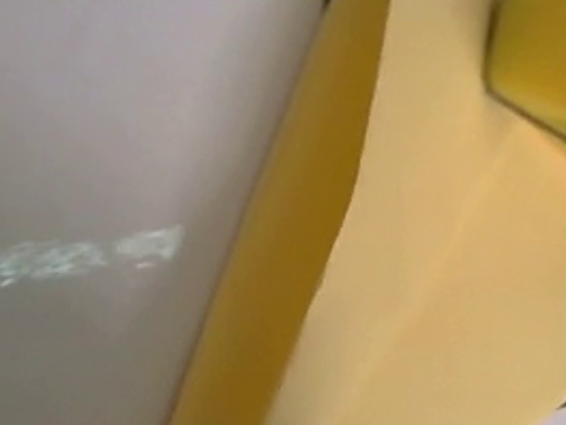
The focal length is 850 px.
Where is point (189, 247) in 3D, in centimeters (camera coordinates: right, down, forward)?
(-1.0, 0.4, 9.7)

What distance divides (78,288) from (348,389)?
3.9cm

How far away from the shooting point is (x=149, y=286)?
9.4 cm

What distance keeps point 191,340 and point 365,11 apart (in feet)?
0.155

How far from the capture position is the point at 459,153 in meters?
0.121

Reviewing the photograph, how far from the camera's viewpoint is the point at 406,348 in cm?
11.5

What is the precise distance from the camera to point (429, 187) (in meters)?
0.118

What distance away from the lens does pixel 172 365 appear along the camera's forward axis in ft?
0.312

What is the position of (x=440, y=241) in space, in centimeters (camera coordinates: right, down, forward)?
(2.2, 0.4, 11.9)

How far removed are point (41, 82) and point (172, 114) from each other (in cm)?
1.5

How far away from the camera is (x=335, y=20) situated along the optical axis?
108mm

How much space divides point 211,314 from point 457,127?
47mm

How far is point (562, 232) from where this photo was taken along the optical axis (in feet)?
0.446

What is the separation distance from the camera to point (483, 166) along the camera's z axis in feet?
0.407

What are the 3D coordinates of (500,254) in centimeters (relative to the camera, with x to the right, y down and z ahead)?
(3.3, 0.6, 12.7)

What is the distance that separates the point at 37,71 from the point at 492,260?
0.234 ft

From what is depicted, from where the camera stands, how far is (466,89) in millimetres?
121

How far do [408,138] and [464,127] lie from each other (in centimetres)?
1.1
